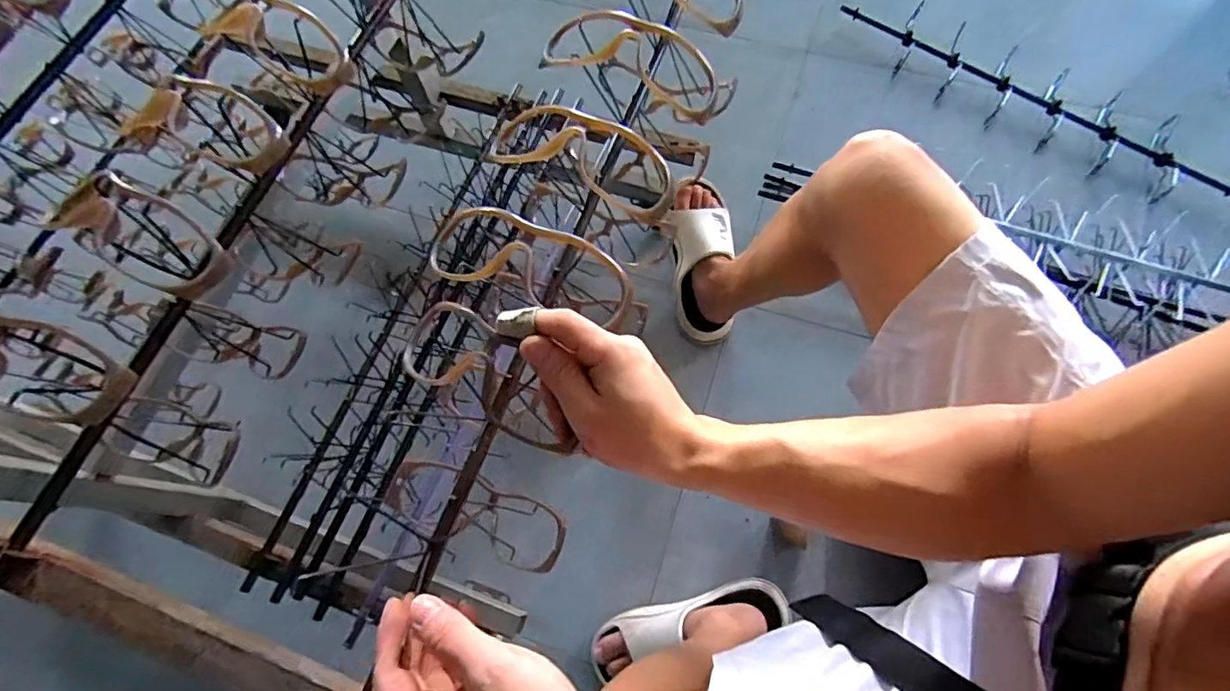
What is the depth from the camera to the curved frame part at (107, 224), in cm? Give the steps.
Edges: (74, 190), (221, 281)
Physical size across the view ≈ 11.7 cm
Apparent size = sqrt((221 - 74)^2 + (281 - 190)^2) = 173 px
Focal length ≈ 550 px
Depth = focal length * physical size / apparent size = 550 * 11.7 / 173 = 37.2 cm
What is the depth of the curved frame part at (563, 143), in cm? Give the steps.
Edges: (503, 125), (674, 196)
Physical size across the view ≈ 12.5 cm
Apparent size = sqrt((674 - 503)^2 + (196 - 125)^2) = 185 px
Depth = focal length * physical size / apparent size = 550 * 12.5 / 185 = 37.2 cm
